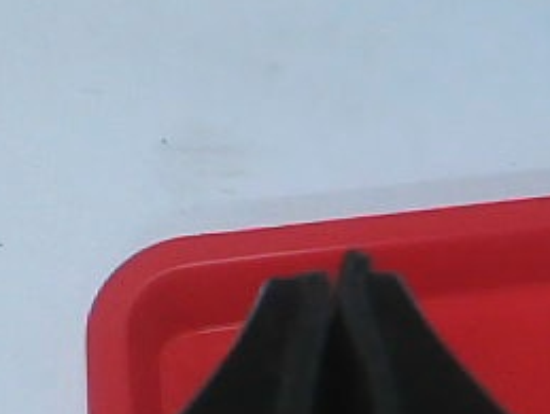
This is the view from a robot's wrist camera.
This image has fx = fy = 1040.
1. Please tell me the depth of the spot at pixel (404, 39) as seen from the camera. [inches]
About 18.9in.
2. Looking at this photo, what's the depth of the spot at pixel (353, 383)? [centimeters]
Maybe 10.5cm.
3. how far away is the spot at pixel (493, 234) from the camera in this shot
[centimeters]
The camera is 39.2cm from the spot at pixel (493, 234).
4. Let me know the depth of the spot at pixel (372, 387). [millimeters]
I'd say 93mm.
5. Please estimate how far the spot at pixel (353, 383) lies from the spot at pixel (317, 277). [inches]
Roughly 0.8in.
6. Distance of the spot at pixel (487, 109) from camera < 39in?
yes
